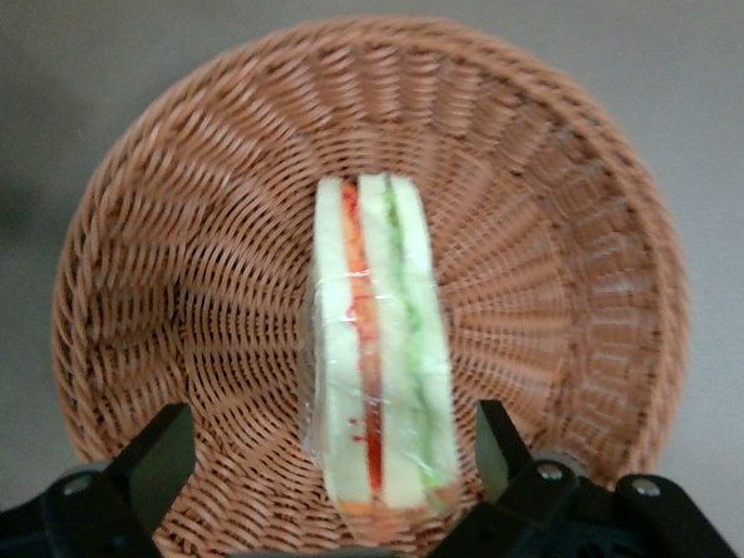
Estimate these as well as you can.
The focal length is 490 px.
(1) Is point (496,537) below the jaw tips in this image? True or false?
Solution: True.
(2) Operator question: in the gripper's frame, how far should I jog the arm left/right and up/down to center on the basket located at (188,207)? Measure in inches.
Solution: 3.7 in to the left; 2.6 in up.
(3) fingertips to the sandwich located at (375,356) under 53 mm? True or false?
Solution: True.
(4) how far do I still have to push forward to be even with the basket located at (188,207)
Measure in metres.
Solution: 0.090 m.
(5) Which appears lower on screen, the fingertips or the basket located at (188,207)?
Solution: The fingertips.
